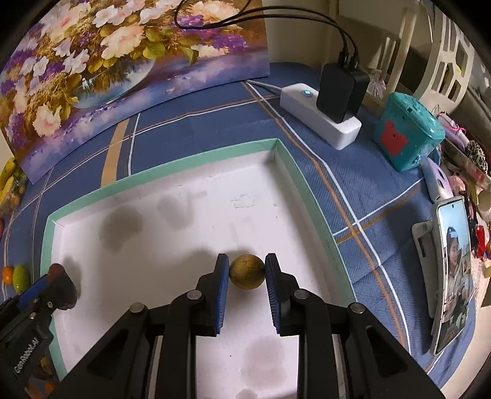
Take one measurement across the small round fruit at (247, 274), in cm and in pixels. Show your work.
True span: about 2.6 cm
Edge pixels: (247, 253), (247, 290)
Span in the image = 290 - 253 = 37 px
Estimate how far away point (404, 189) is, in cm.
16.9
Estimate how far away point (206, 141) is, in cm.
20.7
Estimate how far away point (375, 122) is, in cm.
23.1
